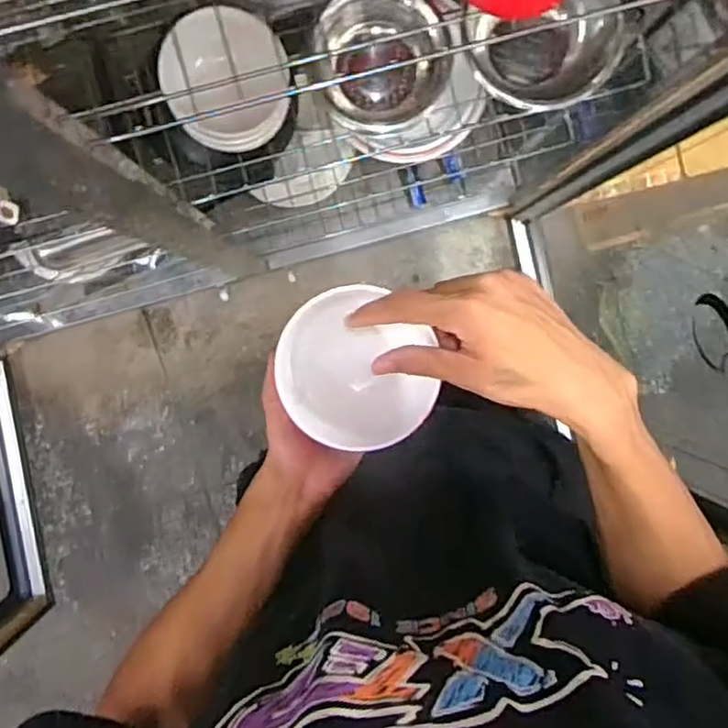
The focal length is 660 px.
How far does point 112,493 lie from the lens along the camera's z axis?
1512 millimetres

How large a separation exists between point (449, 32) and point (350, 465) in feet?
1.49

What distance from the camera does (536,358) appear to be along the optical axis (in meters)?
0.40

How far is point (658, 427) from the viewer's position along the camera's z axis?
5.250 feet

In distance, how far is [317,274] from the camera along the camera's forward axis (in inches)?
55.18

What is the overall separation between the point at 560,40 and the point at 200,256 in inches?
31.67

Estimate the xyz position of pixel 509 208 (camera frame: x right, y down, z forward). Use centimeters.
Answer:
(29.8, -31.8, 134.3)

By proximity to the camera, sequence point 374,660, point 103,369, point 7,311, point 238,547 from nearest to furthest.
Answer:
point 374,660, point 238,547, point 7,311, point 103,369

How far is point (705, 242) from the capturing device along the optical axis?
1490mm

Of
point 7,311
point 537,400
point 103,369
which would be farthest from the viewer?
point 103,369

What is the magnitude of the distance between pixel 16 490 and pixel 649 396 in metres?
1.42

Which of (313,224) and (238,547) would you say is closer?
(238,547)

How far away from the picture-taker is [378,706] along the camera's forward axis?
298mm

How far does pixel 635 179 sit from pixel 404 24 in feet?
3.16

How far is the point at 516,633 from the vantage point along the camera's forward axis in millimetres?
339

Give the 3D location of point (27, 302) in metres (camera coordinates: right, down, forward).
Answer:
(-0.659, -0.121, 1.285)

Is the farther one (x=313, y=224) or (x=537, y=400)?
(x=313, y=224)

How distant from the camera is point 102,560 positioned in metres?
1.51

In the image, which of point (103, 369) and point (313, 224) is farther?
point (103, 369)

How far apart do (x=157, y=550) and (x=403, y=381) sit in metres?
1.25

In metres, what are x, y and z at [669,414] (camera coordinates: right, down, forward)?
(0.733, 0.122, 1.571)

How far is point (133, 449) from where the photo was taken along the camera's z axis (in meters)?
1.51

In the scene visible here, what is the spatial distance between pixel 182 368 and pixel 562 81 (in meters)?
1.04
